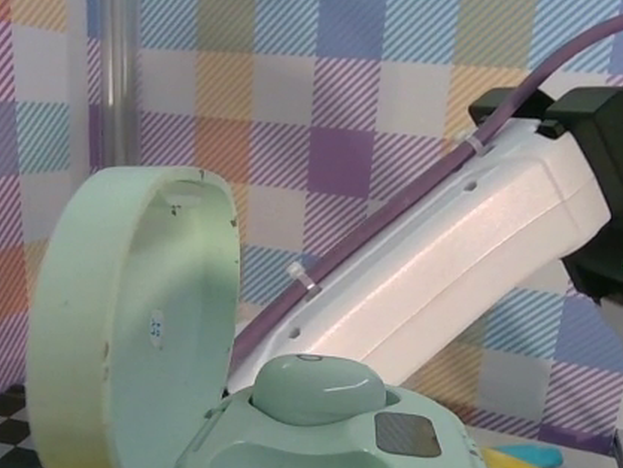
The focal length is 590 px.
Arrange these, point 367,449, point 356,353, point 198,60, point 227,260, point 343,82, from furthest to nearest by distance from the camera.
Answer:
1. point 198,60
2. point 343,82
3. point 356,353
4. point 227,260
5. point 367,449

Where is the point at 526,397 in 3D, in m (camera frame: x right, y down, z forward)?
(0.284, 0.215, 0.750)

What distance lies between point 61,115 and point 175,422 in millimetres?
802

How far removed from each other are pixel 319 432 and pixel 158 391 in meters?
0.022

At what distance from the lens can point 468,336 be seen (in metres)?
0.765

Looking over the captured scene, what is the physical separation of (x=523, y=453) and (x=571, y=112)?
477 mm

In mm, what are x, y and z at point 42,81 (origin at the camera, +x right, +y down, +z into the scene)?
(-341, -193, 760)

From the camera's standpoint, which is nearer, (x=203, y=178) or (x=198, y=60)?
(x=203, y=178)

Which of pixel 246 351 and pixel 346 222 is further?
pixel 346 222

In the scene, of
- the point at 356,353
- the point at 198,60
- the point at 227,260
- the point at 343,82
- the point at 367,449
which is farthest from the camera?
the point at 198,60

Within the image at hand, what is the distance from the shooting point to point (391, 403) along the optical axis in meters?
0.089

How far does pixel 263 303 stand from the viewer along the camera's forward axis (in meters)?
0.867

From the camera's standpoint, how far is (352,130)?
778mm

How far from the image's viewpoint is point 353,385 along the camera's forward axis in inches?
3.21

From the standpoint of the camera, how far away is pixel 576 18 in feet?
2.185

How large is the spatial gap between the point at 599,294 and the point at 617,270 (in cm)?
4.0

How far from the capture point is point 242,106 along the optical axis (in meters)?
0.825

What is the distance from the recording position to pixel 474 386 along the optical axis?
773 mm

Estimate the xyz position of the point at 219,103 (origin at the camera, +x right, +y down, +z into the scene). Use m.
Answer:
(-0.128, -0.182, 0.836)

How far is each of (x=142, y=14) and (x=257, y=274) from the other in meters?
0.405

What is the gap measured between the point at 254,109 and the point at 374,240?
23.71 inches

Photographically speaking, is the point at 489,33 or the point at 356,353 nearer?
the point at 356,353

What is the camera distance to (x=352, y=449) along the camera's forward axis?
7.1 centimetres
